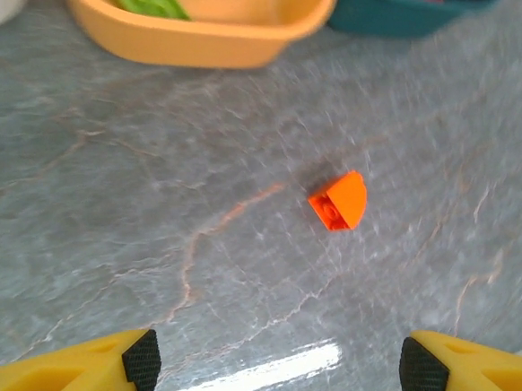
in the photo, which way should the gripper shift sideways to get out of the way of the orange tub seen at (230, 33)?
right
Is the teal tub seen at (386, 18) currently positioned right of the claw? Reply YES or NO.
YES
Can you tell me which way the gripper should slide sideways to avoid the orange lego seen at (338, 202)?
left
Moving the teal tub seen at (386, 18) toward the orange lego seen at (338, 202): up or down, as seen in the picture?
down
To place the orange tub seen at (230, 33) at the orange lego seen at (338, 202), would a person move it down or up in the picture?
down
